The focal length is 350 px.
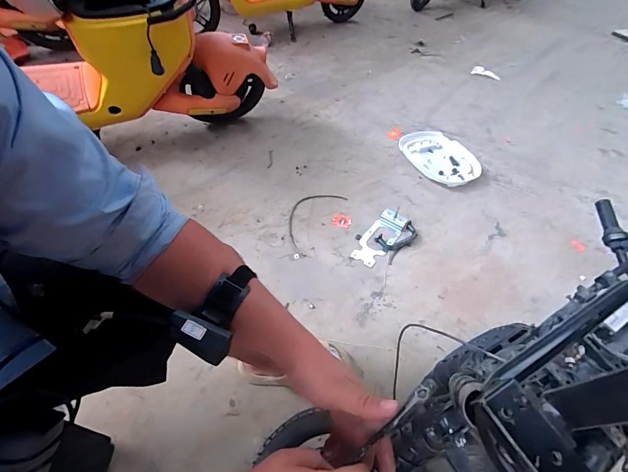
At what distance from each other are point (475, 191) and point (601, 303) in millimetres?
1154

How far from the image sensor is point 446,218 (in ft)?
4.20

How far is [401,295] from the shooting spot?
105.8 cm

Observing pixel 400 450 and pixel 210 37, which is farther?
pixel 210 37

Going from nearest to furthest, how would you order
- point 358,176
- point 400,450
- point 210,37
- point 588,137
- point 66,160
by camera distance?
point 66,160, point 400,450, point 210,37, point 358,176, point 588,137

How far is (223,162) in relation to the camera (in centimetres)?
143.7

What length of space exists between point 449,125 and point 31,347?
5.896 ft

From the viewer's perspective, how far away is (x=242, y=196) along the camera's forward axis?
1.32 m

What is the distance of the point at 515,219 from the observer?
1.32 meters

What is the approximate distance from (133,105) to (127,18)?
10.88 inches

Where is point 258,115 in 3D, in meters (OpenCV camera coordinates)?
(-0.268, -0.585, 1.676)

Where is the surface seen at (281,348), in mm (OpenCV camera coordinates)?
(-34, 120, 367)

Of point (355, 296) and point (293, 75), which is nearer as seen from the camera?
point (355, 296)

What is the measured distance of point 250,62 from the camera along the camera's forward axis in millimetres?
1275

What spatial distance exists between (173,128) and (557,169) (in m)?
1.69

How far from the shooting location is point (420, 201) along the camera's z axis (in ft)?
4.43

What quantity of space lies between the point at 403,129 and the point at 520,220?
69.4 cm

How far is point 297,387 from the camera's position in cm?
35.6

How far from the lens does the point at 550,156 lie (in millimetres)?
1569

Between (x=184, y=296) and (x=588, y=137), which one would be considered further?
(x=588, y=137)

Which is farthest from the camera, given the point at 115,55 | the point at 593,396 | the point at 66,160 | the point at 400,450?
the point at 115,55

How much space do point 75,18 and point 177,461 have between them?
116.7 cm

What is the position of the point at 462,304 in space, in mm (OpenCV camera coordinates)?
(458, 210, 1064)
